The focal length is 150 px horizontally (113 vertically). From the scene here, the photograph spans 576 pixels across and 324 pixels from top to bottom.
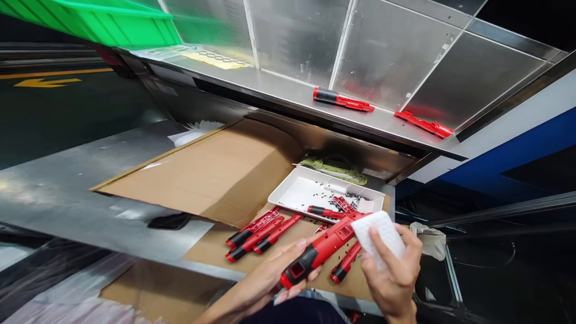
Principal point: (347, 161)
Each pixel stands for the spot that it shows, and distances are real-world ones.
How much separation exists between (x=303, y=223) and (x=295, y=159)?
0.35 metres

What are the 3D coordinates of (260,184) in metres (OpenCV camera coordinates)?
(-0.288, 0.102, 0.488)

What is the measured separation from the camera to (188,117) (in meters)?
0.65

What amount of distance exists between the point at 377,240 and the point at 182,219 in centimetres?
56.3

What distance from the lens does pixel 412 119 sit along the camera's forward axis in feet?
1.35

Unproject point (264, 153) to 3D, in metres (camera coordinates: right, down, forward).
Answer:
(-0.281, -0.032, 0.503)

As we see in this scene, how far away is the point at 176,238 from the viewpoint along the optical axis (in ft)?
1.31

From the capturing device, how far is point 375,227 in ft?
0.73

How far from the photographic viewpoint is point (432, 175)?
663 mm

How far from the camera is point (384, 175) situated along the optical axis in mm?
747

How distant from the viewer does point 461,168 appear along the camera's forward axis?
1.995 ft

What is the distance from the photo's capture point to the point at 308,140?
66.4cm

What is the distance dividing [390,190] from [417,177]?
0.492 ft

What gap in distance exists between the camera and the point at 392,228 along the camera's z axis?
0.22 metres

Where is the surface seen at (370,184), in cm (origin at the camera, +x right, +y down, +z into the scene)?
(11.8, 15.6, 72.6)

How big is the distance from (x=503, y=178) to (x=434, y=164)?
0.33 metres
